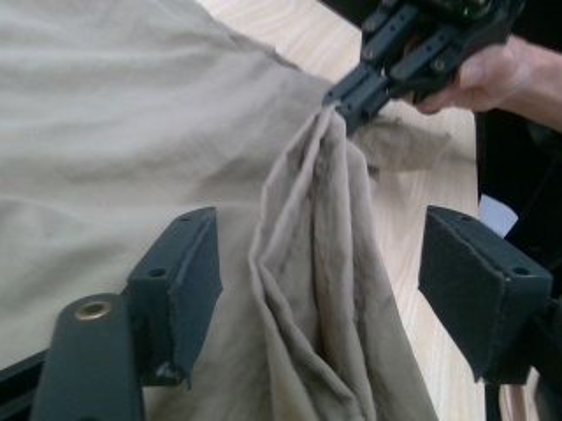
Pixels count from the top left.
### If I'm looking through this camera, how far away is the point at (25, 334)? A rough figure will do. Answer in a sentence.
The camera is 12 centimetres from the point at (25, 334).

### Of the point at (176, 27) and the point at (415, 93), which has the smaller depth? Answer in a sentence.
Pretty sure it's the point at (415, 93).

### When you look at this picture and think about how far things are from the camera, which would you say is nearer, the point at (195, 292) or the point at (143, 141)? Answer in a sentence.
The point at (195, 292) is nearer.

